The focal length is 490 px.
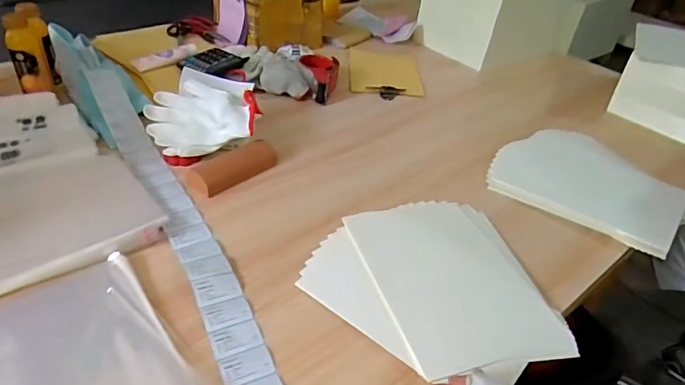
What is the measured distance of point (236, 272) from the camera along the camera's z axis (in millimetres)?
675

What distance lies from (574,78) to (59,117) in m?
1.213

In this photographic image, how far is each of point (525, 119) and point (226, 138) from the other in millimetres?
662

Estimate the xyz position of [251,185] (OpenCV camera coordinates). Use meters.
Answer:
(-0.153, -0.011, 0.820)

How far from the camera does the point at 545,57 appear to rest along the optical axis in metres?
1.452

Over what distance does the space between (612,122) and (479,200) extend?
50.8 cm

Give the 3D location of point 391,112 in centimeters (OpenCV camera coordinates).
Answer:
(10.7, -17.4, 106.0)

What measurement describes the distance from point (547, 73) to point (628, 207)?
65.2 cm

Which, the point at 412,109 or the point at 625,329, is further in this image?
the point at 625,329

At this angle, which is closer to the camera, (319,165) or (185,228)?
(185,228)

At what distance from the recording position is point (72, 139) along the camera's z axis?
853 millimetres

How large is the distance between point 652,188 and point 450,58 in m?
0.653

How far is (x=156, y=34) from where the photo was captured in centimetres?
121.2

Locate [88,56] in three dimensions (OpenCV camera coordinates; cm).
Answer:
(-56.0, -29.9, 107.2)

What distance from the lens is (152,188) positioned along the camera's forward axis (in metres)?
0.799

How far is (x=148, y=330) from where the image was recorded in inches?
22.48

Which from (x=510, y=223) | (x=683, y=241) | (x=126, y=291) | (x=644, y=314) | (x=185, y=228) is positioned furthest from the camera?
(x=644, y=314)

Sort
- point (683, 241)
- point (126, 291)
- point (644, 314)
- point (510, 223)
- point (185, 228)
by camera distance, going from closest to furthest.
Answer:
point (126, 291)
point (185, 228)
point (510, 223)
point (683, 241)
point (644, 314)

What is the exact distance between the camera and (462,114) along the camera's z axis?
104.9 centimetres

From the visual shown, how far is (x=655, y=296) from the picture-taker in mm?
1448

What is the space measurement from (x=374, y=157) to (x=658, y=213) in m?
0.489

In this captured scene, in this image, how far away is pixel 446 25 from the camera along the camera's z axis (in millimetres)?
1313
